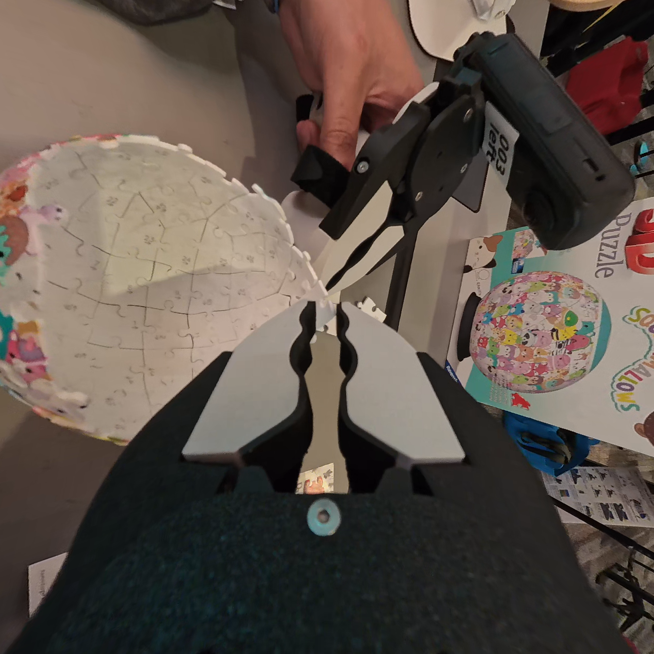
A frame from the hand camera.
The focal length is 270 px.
please estimate depth for the point at (x=646, y=146)
Roughly 2427 millimeters from the viewpoint.
The point at (x=367, y=342) and the point at (x=300, y=235): how much farther off is the second one?
My estimate is 71 millimeters.
From this vantage point, how far off is the point at (x=55, y=264)?
79 millimeters.
In this picture, how far from the camera is the point at (x=53, y=60)?
Estimated at 154 millimeters.
Which has more distance from the camera: the point at (x=329, y=377) or the point at (x=148, y=204)?
The point at (x=329, y=377) is further.
